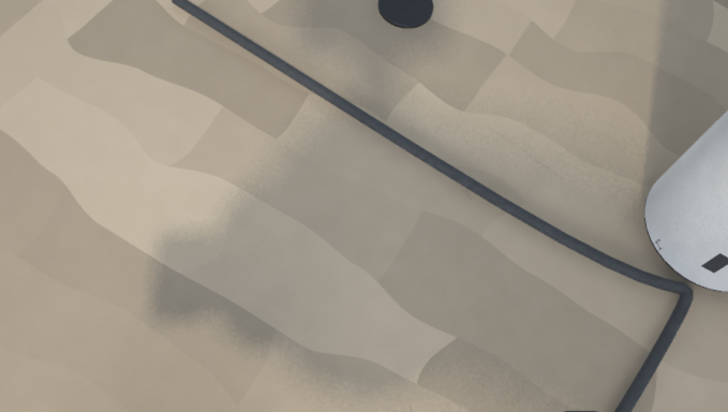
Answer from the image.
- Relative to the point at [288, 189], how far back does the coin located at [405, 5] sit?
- 1.6 inches.
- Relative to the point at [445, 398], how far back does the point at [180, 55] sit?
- 2.1 inches.
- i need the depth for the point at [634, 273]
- 9.5 inches.
